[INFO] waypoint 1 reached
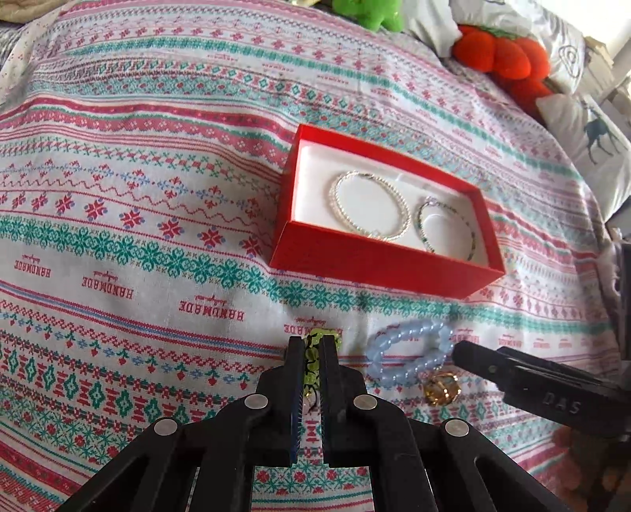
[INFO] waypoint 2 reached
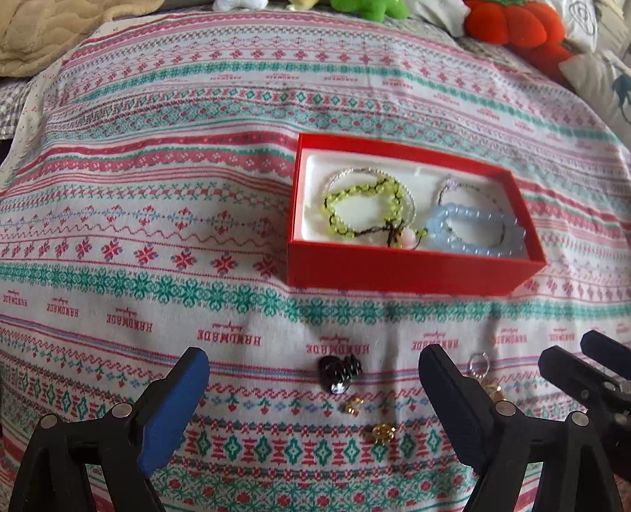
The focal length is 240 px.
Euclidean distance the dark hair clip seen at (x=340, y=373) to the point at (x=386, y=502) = 0.092 meters
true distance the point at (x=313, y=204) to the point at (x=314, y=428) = 0.138 meters
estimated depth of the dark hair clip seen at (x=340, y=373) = 0.164 meters
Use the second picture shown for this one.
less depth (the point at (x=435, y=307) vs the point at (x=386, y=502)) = The point at (x=386, y=502)
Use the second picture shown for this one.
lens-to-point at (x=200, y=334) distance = 0.165 meters
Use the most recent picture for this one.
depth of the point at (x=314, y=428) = 0.150 meters
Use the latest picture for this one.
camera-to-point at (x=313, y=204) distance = 0.181 meters
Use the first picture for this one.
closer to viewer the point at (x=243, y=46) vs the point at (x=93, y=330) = The point at (x=93, y=330)
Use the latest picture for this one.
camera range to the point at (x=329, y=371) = 0.162 meters
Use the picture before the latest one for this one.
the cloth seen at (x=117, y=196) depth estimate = 0.163 meters
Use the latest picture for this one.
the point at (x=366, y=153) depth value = 0.202 meters
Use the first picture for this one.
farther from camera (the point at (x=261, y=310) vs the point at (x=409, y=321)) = The point at (x=409, y=321)
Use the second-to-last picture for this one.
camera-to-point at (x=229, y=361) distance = 0.158 meters
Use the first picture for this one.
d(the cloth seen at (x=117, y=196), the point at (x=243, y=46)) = 0.283 meters
